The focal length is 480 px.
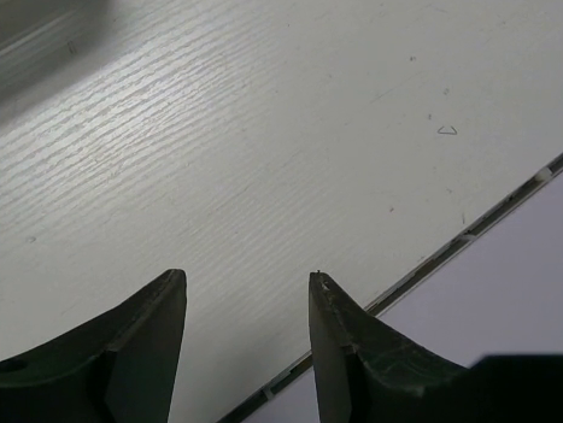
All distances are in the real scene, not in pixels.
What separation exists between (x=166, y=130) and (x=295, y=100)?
0.072 metres

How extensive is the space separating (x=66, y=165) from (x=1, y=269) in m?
0.060

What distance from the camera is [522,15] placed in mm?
300

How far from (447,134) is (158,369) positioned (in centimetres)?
22.9

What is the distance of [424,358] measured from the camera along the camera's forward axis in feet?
0.263

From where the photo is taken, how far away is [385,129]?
0.275 meters

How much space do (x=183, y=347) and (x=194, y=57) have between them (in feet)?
0.504

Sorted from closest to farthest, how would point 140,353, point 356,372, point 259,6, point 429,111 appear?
point 356,372
point 140,353
point 259,6
point 429,111

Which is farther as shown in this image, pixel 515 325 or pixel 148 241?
pixel 515 325

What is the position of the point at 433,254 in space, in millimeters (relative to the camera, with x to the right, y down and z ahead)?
(89, 26, 279)

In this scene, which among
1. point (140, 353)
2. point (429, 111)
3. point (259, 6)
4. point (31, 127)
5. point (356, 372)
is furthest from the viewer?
point (429, 111)

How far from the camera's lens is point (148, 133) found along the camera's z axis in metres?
0.244

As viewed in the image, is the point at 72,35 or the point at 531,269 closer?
the point at 72,35

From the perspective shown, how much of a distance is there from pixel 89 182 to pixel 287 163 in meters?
0.104

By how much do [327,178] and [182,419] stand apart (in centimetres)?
15.1

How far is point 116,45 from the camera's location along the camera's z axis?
242mm

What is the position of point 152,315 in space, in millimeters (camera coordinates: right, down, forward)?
(-30, 24, 107)

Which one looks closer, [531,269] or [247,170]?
[247,170]

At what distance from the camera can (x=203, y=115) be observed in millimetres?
251

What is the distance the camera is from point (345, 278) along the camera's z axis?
0.266m

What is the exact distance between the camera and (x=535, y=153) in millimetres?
298

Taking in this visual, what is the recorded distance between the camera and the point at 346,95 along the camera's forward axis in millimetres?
270

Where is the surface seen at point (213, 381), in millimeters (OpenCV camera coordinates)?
(-36, 91, 247)
